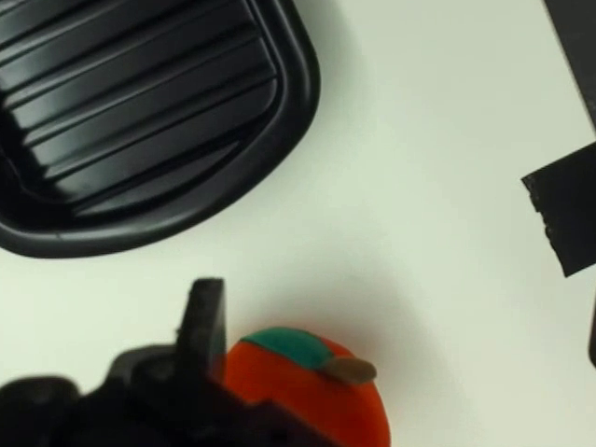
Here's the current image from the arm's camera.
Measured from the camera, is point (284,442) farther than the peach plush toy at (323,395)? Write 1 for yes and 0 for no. 0
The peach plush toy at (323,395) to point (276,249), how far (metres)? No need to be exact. 0.07 m
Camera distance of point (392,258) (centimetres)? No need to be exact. 30 cm
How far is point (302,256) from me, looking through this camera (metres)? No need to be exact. 0.30 m
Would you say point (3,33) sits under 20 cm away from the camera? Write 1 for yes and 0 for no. 0
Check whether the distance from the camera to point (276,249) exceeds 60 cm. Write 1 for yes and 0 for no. 0
